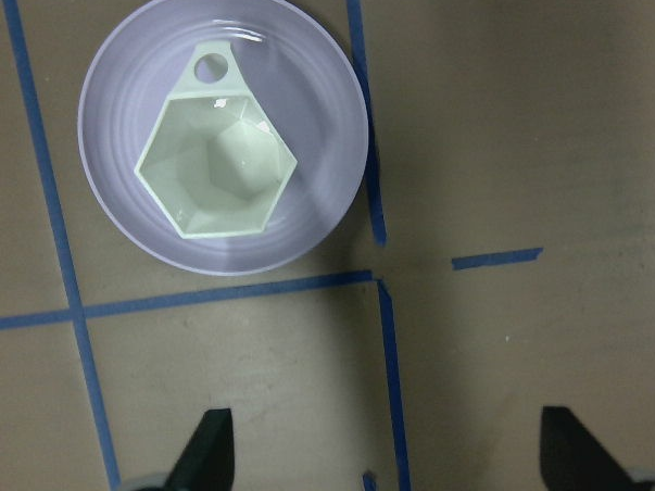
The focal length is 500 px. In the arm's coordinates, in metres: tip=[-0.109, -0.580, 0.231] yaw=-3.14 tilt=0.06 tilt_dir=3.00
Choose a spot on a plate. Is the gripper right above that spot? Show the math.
Plate: at (298, 73)
Going straight down, the gripper lands at: (349, 268)
Gap right in the picture: about -0.034 m
Gap up in the picture: about 0.147 m
Picture right, in the arm's axes = (cos(yaw), sin(yaw)) = (cos(-3.14), sin(-3.14)) = (-1.000, -0.002)
Picture up, in the arm's axes = (-sin(yaw), cos(yaw)) = (0.002, -1.000)
Move = gap right * picture right + gap up * picture up = -0.034 * (-1.000, -0.002) + 0.147 * (0.002, -1.000) = (0.034, -0.147) m
New position = tip + move = (-0.109, -0.580) + (0.034, -0.147) = (-0.075, -0.727) m
Distance to move = sqrt(0.034^2 + (-0.147)^2) = 0.151 m
Lined up (within 0.02 m)? 0.151 >= 0.02, so no
